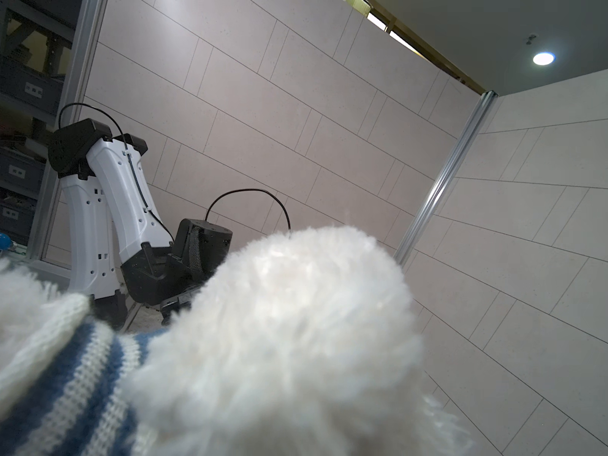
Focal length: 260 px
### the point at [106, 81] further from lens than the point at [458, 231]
nope

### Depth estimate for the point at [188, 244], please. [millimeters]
326 millimeters

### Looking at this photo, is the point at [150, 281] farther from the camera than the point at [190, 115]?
nope

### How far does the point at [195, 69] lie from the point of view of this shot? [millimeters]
678 millimeters

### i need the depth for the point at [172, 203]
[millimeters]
716 millimeters

